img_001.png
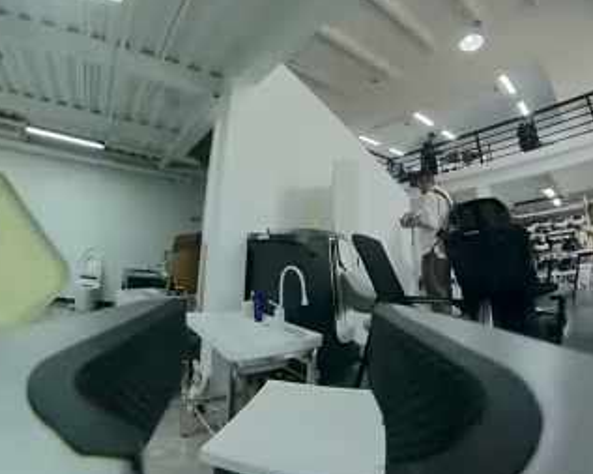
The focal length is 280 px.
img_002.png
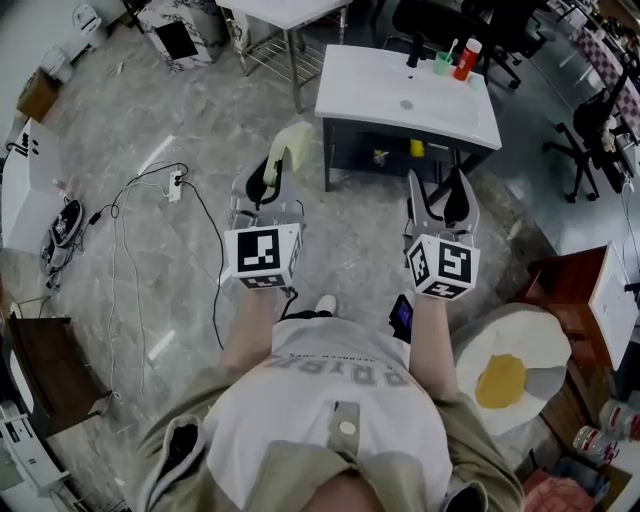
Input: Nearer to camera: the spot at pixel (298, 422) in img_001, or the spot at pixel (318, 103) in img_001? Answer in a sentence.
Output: I'd say the spot at pixel (298, 422) in img_001.
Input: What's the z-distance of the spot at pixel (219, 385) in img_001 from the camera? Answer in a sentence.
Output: That's 189 centimetres.
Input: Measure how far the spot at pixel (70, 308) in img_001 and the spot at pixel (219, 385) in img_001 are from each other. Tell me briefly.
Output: Straight line: 357 centimetres.
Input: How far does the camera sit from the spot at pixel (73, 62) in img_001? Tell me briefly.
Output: Roughly 197 centimetres.
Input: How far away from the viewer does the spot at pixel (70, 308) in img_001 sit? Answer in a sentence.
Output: The spot at pixel (70, 308) in img_001 sits about 379 centimetres away.
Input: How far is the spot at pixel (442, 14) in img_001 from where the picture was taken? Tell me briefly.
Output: 462 centimetres, roughly.
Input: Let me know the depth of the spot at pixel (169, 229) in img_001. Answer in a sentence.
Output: That's 497 centimetres.
